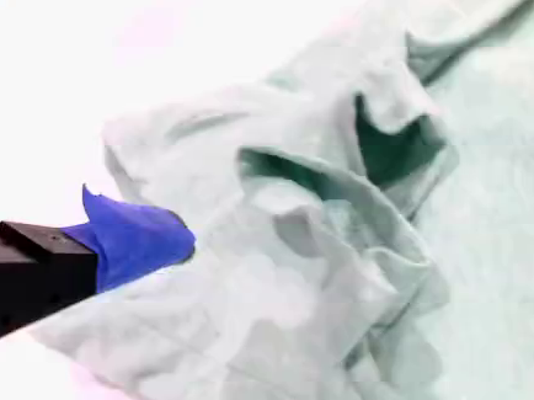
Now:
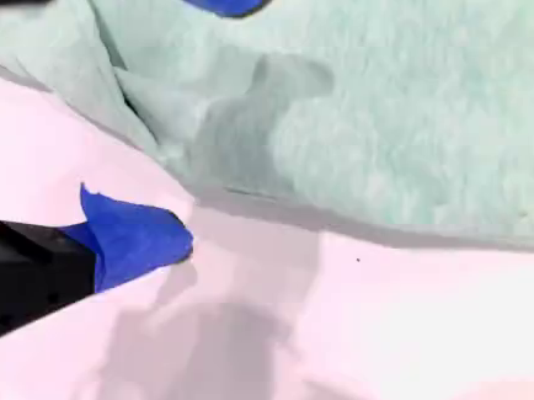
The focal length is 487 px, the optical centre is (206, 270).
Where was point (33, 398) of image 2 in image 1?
out of view
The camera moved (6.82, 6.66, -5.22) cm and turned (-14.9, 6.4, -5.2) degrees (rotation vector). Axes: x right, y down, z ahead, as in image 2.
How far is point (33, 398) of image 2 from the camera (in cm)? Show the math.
In image 1: out of view, so can't triangulate
Estimated depth ≈ 16.0 cm
